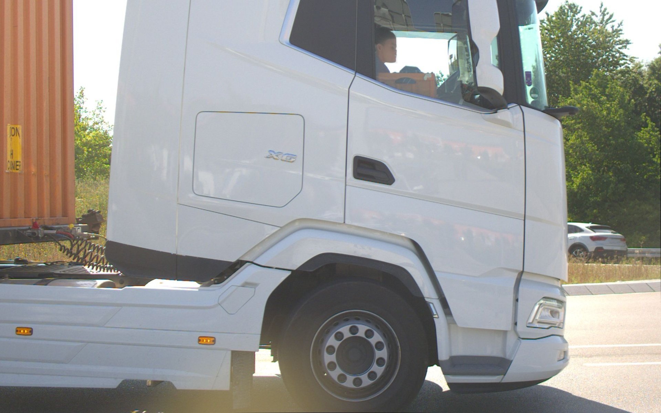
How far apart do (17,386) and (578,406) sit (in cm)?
405

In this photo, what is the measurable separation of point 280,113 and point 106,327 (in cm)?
178

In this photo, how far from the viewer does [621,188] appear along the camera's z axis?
51769 millimetres

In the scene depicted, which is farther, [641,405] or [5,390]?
[641,405]

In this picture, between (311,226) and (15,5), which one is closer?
(311,226)

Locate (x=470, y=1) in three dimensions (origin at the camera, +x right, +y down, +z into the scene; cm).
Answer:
(89, -126, 745)

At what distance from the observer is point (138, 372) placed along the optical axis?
7635 mm

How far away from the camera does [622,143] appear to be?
55567 millimetres

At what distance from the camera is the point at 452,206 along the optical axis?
7563mm

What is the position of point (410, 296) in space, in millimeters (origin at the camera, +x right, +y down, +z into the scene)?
(531, 604, 7576)

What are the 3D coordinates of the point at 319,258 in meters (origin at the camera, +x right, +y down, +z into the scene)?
(-0.06, 0.36, 7.58)

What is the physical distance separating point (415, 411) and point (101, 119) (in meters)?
2.97

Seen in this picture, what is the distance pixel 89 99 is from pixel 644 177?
49117 mm

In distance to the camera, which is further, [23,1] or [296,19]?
[23,1]

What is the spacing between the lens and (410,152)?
7537 mm

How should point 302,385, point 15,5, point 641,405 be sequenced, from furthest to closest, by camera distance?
point 15,5 > point 641,405 > point 302,385

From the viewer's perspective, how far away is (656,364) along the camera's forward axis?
11.0 metres

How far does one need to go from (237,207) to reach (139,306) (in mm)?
904

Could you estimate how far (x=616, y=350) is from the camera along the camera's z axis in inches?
476

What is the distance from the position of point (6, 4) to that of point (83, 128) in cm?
242

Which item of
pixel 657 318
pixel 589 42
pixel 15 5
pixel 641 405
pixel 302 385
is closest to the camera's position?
pixel 302 385

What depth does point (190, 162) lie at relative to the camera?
7.62 m

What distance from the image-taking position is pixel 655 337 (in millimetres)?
13272
